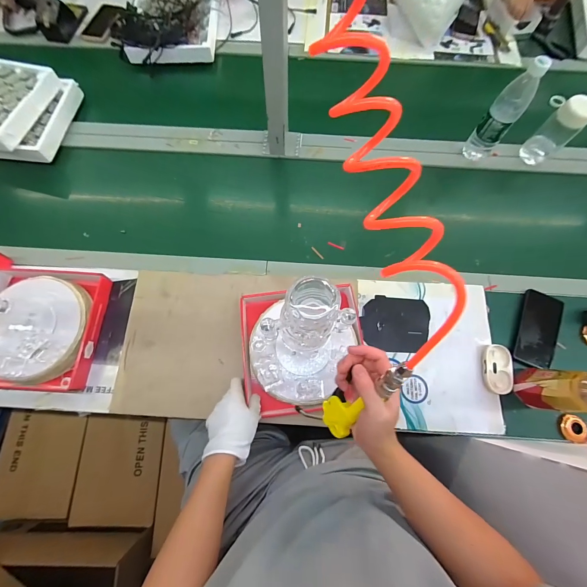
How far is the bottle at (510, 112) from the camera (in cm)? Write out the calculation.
Opposite edges: (549, 58), (465, 158)
Actual span across the view ≈ 29.4 cm
Apparent span = √((549 - 465)² + (158 - 58)²) = 131 px
Focal length ≈ 290 px
Depth = focal length · actual span / apparent span = 290 · 29.4 / 131 = 65.1 cm
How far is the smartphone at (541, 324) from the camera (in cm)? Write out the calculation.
Opposite edges: (544, 294), (531, 366)
Actual span across the view ≈ 15.8 cm
Apparent span = √((544 - 531)² + (366 - 294)²) = 73 px
Depth = focal length · actual span / apparent span = 290 · 15.8 / 73 = 62.8 cm
